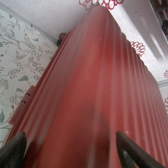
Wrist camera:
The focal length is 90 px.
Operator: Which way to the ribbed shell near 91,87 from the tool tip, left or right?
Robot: Right.
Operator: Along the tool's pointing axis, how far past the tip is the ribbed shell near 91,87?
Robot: 4.6cm.
